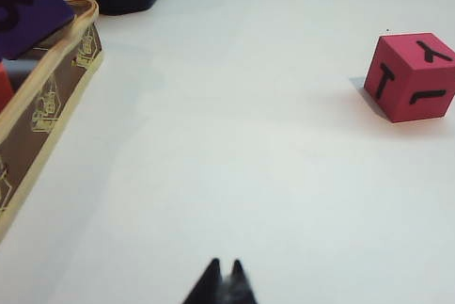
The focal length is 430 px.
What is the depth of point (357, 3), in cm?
52.0
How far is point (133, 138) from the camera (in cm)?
29.0
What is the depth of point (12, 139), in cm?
22.6
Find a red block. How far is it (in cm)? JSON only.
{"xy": [415, 73], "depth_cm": 31.1}
